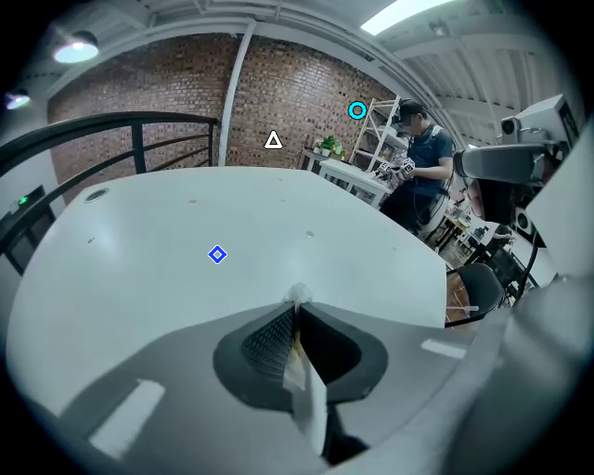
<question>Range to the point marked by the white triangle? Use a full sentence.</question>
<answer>The point marked by the white triangle appears at a camera distance of 1.950m.</answer>
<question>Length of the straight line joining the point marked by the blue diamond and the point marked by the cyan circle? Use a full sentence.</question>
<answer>The point marked by the cyan circle lies at a distance from the point marked by the blue diamond of about 2.924m.</answer>
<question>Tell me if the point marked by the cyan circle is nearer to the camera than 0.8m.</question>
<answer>nope</answer>
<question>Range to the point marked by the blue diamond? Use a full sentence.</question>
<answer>The point marked by the blue diamond is at a depth of 0.140m.</answer>
